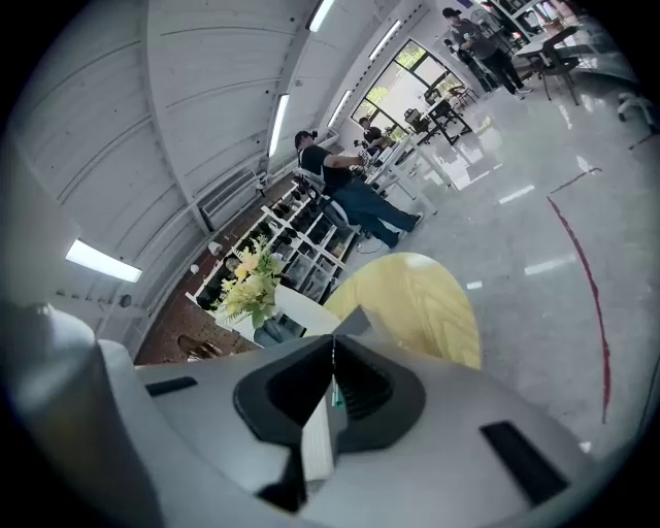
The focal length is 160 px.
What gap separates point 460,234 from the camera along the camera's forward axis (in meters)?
1.10

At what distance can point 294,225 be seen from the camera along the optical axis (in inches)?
113.22

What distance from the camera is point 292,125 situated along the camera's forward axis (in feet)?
9.15

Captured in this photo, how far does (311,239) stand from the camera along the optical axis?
9.735ft

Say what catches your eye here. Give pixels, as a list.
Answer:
- clip [335, 395]

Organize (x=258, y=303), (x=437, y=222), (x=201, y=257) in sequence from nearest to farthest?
(x=258, y=303)
(x=437, y=222)
(x=201, y=257)

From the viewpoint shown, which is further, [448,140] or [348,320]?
[448,140]

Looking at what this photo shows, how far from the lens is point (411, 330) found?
0.734 ft

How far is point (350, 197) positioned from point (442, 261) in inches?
41.03

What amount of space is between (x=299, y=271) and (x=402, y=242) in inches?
68.89

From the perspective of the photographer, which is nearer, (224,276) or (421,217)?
(421,217)

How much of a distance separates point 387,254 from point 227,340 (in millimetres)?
3084

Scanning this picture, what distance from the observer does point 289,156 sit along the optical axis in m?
3.77

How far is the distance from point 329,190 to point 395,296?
1.41m

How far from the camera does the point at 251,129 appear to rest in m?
1.97

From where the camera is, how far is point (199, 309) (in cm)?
226.1

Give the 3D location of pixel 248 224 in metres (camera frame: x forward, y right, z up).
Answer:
(3.028, -1.863, 0.774)

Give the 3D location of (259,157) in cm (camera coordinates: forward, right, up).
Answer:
(246.3, -143.9, 195.9)
